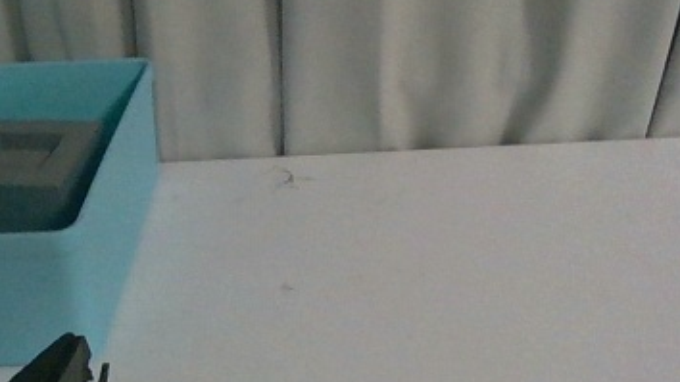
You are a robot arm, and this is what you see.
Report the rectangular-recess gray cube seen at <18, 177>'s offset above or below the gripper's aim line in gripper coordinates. down 0.181 meters
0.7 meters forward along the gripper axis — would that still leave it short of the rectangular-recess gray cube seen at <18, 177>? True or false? false
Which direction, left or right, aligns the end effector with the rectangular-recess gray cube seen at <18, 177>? left
